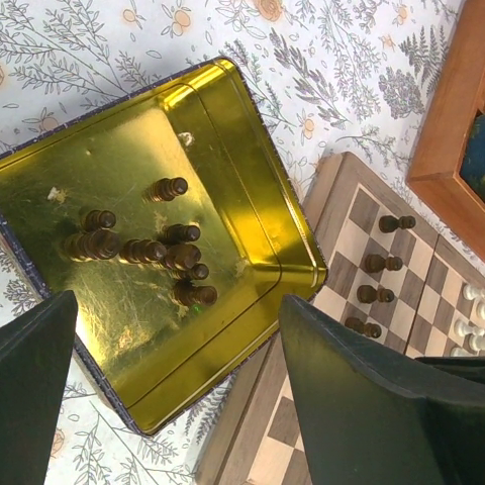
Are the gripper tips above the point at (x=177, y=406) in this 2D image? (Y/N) Y
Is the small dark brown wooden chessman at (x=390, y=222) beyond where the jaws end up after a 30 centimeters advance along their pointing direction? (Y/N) N
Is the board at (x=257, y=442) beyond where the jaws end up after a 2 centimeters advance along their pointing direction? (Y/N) N
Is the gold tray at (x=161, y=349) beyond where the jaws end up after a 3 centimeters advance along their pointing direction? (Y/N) Y
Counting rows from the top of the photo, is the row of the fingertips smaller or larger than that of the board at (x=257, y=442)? smaller
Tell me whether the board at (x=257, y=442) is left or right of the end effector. right
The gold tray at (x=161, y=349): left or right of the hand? left
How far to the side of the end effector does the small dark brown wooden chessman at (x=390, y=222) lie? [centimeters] right 17.7 centimeters
